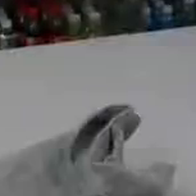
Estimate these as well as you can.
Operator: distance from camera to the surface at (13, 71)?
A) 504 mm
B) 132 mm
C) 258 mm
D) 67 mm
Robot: A
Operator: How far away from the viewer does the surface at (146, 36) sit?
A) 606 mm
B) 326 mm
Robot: A
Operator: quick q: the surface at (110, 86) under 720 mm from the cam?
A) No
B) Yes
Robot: B
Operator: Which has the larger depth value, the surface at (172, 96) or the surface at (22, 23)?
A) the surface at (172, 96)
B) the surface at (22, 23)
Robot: B
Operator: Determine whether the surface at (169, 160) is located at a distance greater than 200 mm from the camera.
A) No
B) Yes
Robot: B
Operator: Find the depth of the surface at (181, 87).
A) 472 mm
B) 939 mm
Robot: A
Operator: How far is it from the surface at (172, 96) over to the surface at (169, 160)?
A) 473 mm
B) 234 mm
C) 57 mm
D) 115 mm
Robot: D
